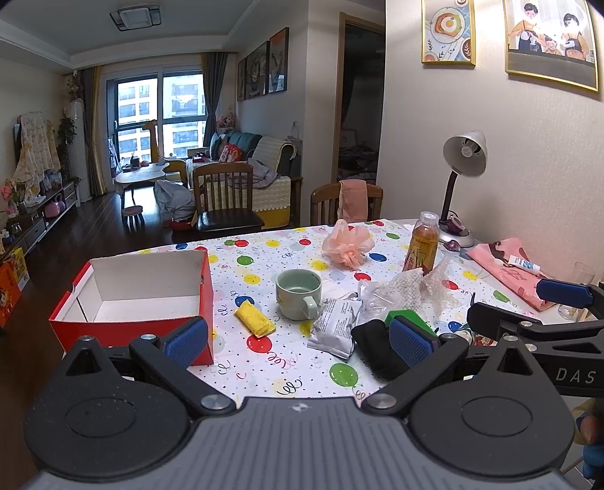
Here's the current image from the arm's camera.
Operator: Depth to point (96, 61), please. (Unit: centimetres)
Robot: ~270.2 centimetres
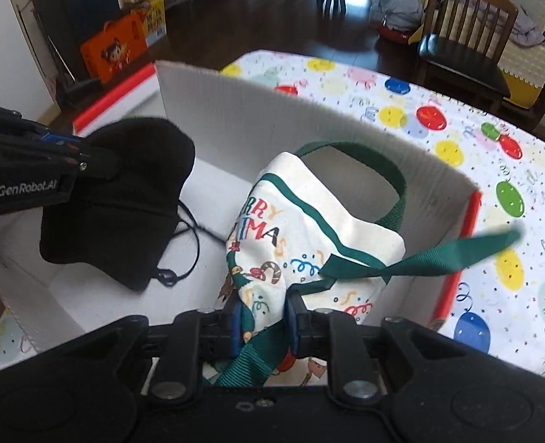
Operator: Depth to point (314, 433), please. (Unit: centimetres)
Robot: ~4.6 centimetres
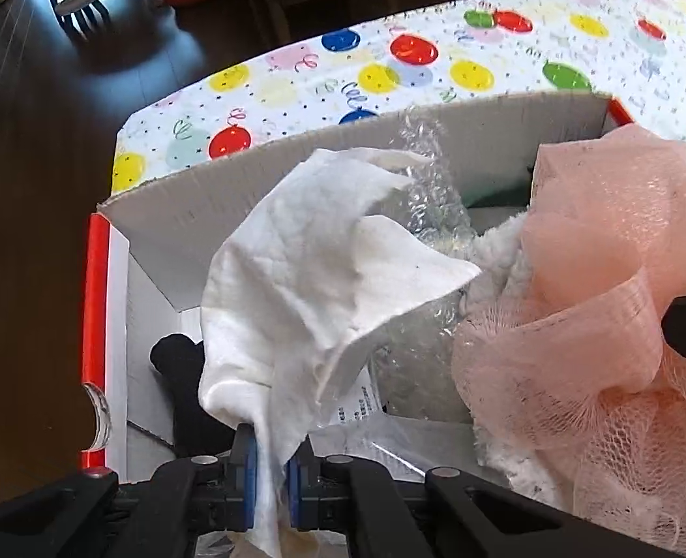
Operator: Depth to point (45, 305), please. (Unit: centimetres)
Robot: ~122.2 centimetres
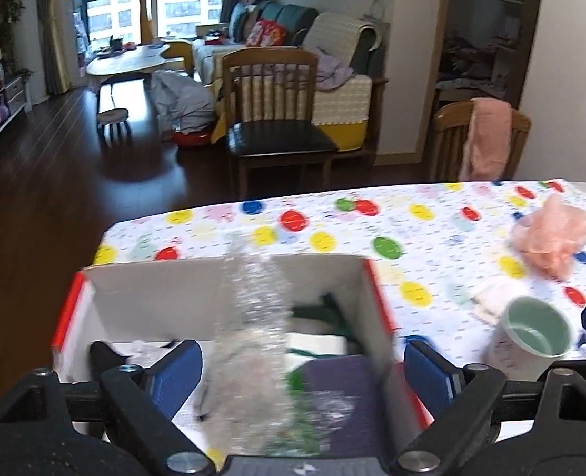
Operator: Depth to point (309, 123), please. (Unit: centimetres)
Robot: ~176.2 centimetres
